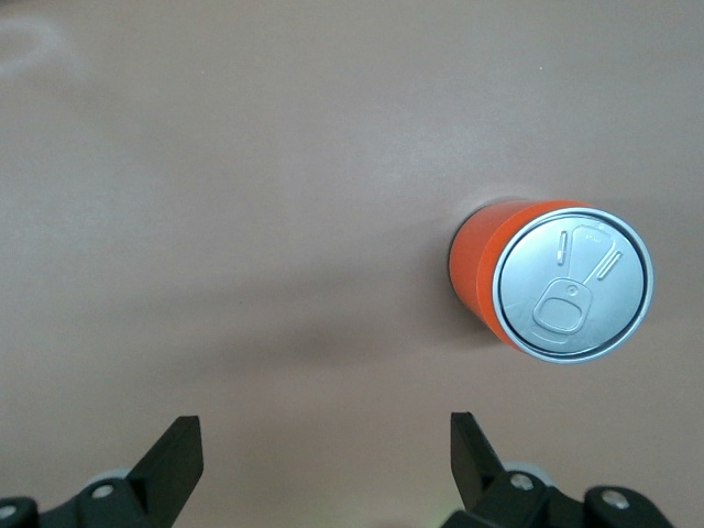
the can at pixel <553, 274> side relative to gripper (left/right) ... right
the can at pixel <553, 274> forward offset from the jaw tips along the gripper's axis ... 27.8 cm
